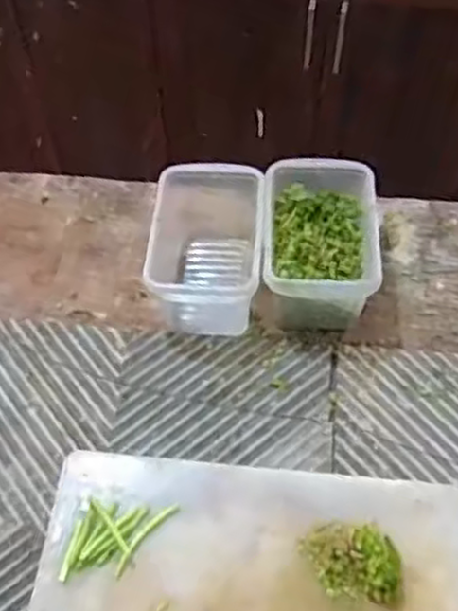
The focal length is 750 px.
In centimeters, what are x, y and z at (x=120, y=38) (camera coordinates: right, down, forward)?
(-21.8, -53.8, 148.2)

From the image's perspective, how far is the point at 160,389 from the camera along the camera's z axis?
708 millimetres

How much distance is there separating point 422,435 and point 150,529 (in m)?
0.250

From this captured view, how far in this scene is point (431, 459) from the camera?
66.1 centimetres

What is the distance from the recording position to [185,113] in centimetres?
158.9

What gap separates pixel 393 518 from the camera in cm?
63.1

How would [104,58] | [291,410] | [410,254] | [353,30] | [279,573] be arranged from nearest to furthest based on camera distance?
[279,573] → [291,410] → [410,254] → [353,30] → [104,58]

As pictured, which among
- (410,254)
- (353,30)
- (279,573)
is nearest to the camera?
(279,573)

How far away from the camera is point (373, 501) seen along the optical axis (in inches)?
25.11

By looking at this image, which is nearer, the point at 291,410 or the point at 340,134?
the point at 291,410

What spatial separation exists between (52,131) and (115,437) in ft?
3.869

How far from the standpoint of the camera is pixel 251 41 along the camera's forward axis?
142.5 cm

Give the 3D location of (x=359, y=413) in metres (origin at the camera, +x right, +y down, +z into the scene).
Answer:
(0.118, 0.097, 0.688)

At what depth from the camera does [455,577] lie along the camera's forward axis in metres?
0.604

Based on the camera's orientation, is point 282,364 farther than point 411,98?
No

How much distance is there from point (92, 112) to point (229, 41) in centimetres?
36.5

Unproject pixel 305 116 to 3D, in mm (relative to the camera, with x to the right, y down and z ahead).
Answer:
(157, -388, 1528)

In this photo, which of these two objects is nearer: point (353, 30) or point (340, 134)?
point (353, 30)

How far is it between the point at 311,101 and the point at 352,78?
0.094 metres

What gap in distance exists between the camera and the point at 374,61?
55.69 inches

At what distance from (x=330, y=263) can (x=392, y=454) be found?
7.19 inches

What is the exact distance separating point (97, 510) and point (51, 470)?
6.3cm

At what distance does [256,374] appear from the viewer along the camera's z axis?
71.0cm
